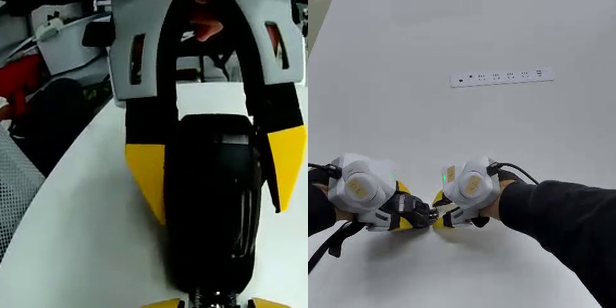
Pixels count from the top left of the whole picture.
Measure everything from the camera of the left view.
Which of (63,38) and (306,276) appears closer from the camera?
(306,276)

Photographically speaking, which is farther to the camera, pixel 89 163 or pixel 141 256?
pixel 89 163

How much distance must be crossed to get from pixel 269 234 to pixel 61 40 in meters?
1.312

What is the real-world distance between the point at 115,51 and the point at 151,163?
6.1cm

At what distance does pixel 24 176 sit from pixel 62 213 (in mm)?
96

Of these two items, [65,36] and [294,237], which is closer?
[294,237]

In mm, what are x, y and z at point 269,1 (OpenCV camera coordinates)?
(48, -77, 84)

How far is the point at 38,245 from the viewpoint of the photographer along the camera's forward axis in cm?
18.0

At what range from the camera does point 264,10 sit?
0.282ft

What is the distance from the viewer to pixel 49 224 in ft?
0.648

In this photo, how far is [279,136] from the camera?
0.098m

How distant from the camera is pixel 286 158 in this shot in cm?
9.9

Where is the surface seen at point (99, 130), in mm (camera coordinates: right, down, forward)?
(-82, -36, 336)

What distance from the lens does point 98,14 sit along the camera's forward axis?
1.084 meters

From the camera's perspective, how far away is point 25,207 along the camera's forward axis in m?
0.247

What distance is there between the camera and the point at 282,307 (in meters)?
0.070

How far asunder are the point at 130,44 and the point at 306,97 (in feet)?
1.156
